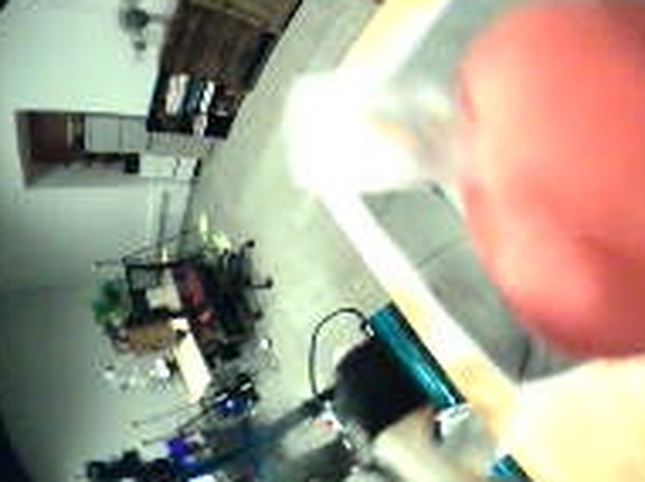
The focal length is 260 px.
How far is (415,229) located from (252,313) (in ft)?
7.909

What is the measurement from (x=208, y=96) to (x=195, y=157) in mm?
867

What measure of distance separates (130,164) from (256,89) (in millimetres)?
1810

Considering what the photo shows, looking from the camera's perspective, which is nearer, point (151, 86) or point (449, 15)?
point (449, 15)

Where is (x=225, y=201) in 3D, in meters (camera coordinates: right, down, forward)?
(-1.021, -0.383, 2.627)

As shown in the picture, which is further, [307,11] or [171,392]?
[171,392]

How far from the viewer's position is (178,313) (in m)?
1.743

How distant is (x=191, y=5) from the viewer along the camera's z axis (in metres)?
1.244

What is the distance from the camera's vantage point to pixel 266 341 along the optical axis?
2332 millimetres

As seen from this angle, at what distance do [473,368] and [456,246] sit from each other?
0.664 ft

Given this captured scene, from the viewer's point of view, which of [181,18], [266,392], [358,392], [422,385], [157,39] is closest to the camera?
[422,385]

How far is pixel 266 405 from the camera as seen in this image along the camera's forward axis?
279.3 centimetres

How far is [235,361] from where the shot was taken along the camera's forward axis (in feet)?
8.816

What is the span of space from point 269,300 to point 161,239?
250.6 cm

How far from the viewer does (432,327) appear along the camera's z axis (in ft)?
1.106

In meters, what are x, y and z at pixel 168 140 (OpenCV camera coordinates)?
(-1.649, -0.972, 2.366)

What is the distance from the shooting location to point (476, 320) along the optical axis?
0.163m

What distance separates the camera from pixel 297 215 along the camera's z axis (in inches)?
70.30

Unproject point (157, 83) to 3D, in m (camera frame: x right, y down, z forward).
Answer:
(-1.454, -1.251, 1.729)

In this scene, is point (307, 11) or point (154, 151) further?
point (154, 151)

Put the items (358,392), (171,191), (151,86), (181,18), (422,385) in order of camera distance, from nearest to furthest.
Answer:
(422,385) → (358,392) → (181,18) → (151,86) → (171,191)

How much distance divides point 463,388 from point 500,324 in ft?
0.703

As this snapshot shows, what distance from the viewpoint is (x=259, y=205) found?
7.008 ft
